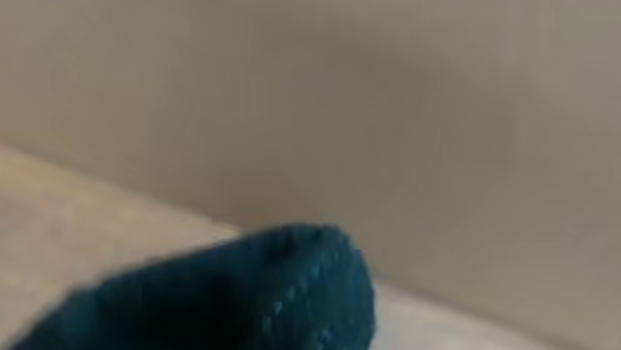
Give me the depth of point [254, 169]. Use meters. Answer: ~0.508 m
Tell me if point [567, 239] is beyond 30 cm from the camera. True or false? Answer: true
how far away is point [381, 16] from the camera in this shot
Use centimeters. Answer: ~37.3 cm
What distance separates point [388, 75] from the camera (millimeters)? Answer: ~406 mm
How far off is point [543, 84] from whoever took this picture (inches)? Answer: ~15.1 in
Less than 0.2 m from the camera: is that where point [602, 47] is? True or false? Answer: false
